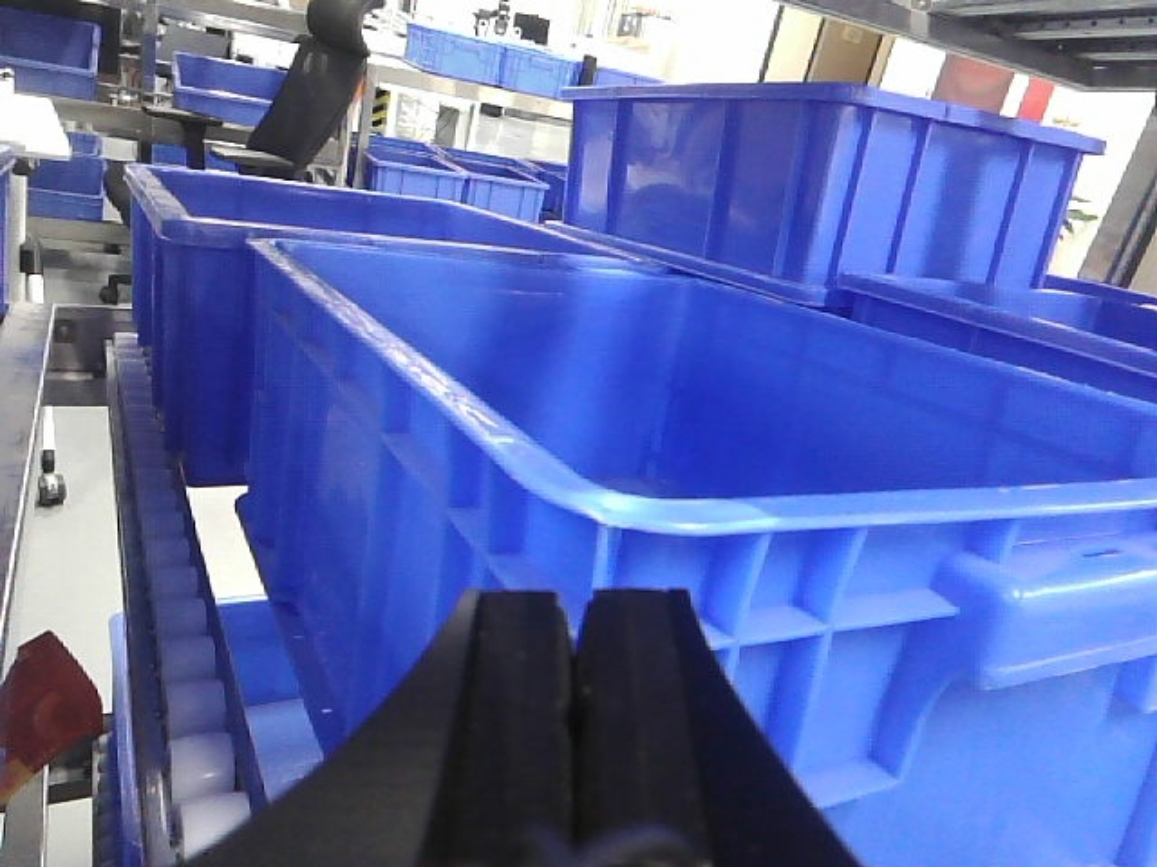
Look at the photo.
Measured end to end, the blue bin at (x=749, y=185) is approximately 20 in.
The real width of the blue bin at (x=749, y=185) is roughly 7 in.
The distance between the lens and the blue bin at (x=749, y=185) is 31 in.
